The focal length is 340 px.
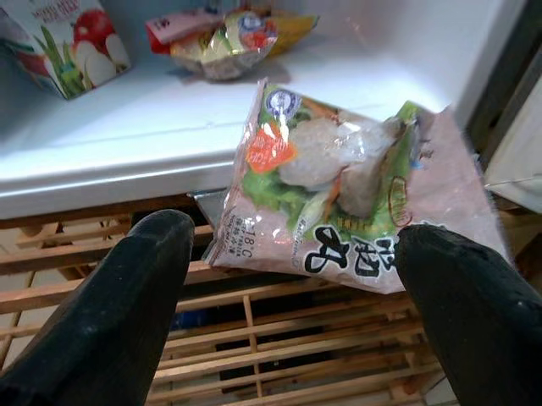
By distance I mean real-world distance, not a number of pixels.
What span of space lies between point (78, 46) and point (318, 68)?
0.203m

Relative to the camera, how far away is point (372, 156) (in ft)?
0.627

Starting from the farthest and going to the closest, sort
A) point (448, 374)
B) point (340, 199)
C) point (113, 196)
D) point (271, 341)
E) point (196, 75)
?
point (271, 341), point (196, 75), point (113, 196), point (340, 199), point (448, 374)

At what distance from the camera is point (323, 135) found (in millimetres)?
198

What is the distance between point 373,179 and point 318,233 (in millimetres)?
47

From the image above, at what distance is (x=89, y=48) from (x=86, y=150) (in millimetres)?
100

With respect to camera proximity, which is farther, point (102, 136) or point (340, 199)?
point (102, 136)

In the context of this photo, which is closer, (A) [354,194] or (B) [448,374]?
(B) [448,374]

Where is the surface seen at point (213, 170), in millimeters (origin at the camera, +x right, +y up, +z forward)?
(-39, 20, 241)

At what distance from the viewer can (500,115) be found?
0.218 m

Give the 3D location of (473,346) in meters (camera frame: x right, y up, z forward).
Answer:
(0.042, -0.030, 0.069)

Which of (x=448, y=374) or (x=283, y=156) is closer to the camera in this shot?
(x=448, y=374)

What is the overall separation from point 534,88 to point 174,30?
247 mm

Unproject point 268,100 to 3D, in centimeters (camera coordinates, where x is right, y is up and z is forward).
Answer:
(0.0, 6.4, 21.9)

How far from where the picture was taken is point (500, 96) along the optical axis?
8.52 inches

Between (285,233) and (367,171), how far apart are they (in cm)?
5.8

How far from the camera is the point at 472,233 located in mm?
185

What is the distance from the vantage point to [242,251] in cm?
19.8

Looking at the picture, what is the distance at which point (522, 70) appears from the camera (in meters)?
0.200

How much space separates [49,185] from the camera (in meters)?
0.234

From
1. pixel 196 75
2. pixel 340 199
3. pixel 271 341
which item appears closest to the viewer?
pixel 340 199

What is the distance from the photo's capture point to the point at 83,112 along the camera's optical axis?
0.917 ft

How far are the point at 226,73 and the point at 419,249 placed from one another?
9.63 inches
